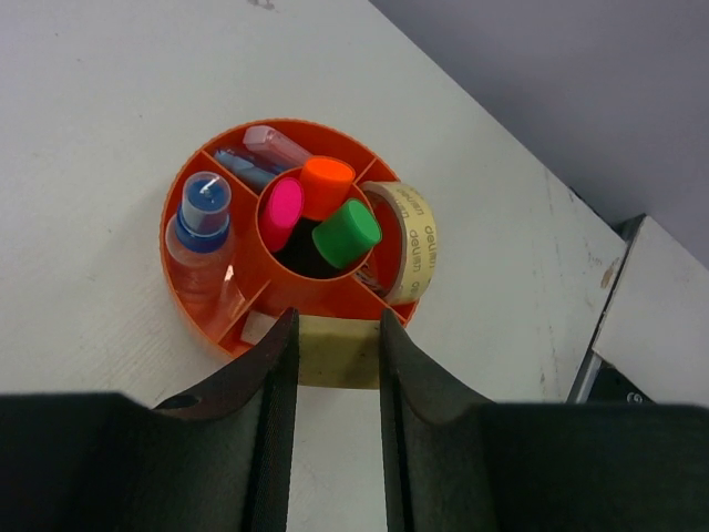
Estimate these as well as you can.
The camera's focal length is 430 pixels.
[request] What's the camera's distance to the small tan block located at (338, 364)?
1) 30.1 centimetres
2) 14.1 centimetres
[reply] 2
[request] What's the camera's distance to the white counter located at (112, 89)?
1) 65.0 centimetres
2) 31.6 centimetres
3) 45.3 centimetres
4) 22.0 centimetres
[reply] 2
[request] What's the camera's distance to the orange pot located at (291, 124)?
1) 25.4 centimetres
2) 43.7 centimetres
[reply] 1
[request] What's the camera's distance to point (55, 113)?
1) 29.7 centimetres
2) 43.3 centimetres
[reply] 1
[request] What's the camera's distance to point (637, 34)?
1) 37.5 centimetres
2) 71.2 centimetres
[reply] 1
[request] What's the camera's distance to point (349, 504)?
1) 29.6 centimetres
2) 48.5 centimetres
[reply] 1
